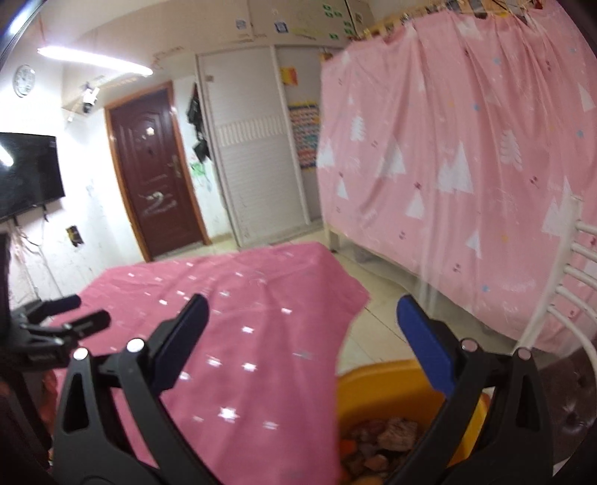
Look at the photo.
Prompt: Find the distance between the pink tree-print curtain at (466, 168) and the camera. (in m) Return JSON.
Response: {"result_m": 0.72}

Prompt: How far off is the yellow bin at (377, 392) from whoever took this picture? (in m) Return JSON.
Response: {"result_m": 0.27}

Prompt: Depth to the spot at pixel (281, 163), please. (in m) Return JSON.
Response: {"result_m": 2.10}

